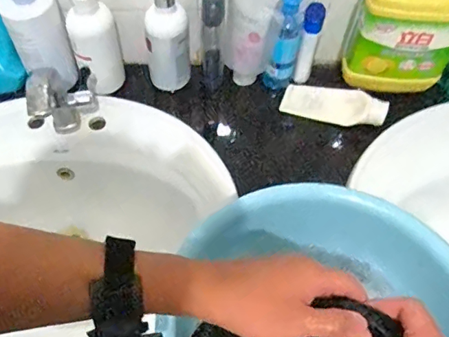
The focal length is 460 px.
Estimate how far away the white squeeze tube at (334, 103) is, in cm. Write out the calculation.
Opposite edges: (280, 102), (388, 112)
Physical span: about 17.1 cm
Span in pixels = sqrt((388 - 280)^2 + (112 - 102)^2) = 108 px
Distance from the camera = focal length * physical span / span in pixels = 460 * 17.1 / 108 = 72.8 cm
